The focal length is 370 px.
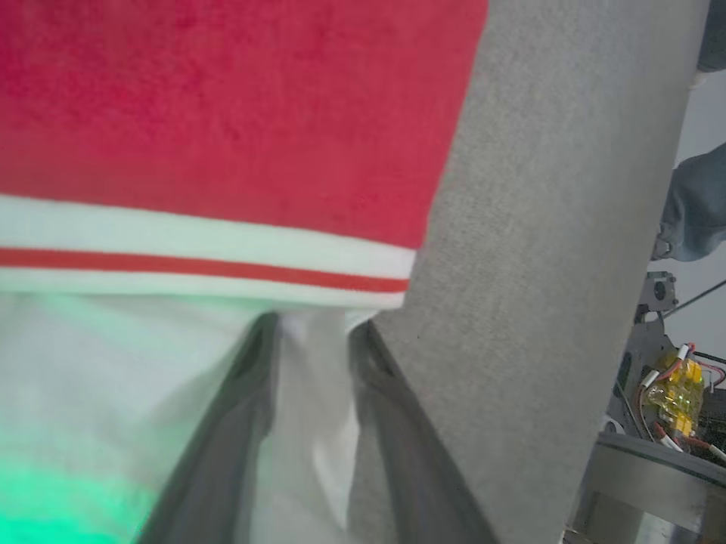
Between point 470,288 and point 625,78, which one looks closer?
point 470,288

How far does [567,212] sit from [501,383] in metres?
0.07

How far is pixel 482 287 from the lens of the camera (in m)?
0.13

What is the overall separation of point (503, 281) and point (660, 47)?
0.15 m

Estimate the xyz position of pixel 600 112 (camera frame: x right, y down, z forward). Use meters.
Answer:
(0.093, -0.064, 0.154)

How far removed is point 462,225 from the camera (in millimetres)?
125

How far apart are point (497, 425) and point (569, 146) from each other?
10.4cm

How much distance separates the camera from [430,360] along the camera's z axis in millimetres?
120

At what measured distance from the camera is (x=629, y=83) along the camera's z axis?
6.43 inches

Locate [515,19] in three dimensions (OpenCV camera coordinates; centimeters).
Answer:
(5.4, -9.0, 13.3)

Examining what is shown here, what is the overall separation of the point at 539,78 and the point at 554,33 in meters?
0.02

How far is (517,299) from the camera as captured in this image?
135 millimetres

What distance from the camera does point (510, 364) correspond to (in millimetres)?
135

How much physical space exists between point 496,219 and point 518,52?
6.0 cm

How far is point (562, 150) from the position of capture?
0.468 ft

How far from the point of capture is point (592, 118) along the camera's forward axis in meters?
0.15

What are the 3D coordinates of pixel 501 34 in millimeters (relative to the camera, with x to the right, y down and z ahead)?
(49, -84, 133)

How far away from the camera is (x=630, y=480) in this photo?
1.282 ft

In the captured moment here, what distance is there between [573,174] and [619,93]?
0.159ft
